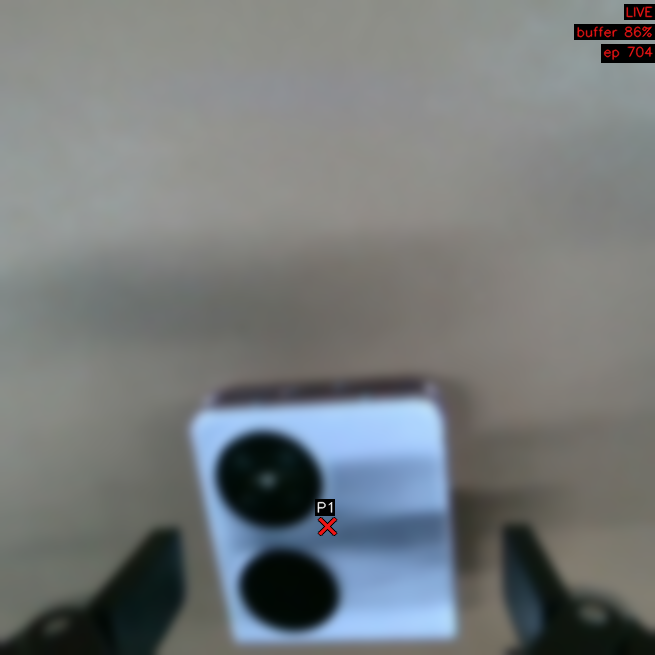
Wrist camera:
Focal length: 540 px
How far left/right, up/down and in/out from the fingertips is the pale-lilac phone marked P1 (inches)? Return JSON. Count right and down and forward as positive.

{"right_in": -0.2, "down_in": -0.3, "forward_in": -0.3}

